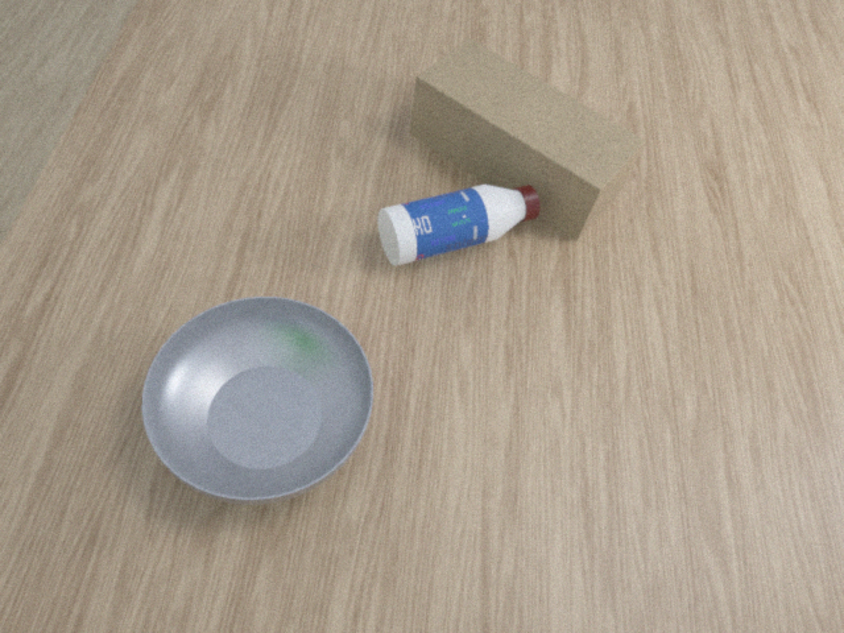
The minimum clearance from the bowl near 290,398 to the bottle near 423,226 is 0.086 m.
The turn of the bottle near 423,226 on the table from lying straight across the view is 23°.
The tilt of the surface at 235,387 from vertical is 90°.
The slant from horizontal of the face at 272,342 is 33°.
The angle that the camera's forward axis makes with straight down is 34°.
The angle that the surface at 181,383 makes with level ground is 39°.
